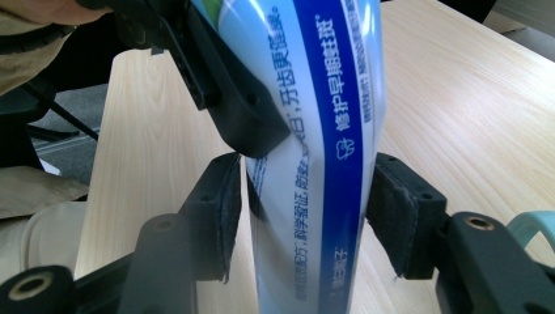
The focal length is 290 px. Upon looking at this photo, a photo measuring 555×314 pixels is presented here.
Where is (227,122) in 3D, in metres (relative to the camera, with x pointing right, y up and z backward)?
(-0.014, 0.009, -0.078)

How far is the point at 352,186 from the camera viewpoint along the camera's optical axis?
8.3cm

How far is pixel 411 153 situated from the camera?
0.294 m

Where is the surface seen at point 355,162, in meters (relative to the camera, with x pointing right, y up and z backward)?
(0.022, -0.002, -0.079)

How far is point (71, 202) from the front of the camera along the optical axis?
385mm

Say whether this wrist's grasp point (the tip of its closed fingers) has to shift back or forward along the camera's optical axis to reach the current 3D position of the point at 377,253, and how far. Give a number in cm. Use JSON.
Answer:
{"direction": "forward", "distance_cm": 11.3}

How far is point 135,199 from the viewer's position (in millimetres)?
278

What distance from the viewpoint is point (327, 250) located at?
0.305ft

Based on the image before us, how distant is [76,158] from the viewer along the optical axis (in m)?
1.359

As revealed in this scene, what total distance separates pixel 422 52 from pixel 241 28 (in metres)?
0.442

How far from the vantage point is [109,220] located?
263 millimetres

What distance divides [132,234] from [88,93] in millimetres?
1788

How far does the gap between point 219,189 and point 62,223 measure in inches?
14.46

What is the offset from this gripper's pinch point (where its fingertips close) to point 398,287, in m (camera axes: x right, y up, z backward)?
(0.080, -0.089, -0.095)

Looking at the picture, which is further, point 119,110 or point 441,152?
point 119,110

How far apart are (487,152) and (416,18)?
32.1 centimetres

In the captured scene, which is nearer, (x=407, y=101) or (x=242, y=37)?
(x=242, y=37)

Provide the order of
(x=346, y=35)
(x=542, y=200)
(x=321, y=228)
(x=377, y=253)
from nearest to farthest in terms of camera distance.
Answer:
(x=346, y=35) → (x=321, y=228) → (x=377, y=253) → (x=542, y=200)

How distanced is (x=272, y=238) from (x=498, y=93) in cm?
38.9

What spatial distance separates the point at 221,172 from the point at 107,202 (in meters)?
0.246

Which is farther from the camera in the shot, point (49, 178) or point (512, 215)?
point (49, 178)

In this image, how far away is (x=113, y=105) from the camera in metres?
0.391

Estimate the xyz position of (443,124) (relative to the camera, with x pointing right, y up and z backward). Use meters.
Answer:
(0.188, 0.036, -0.321)

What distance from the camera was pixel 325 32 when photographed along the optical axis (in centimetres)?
6.2

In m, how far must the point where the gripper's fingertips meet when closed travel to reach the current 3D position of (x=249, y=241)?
0.146

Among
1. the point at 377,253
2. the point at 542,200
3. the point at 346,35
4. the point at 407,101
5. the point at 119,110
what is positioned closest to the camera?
the point at 346,35

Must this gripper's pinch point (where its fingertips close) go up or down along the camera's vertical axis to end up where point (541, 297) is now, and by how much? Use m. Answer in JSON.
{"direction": "down", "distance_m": 0.017}
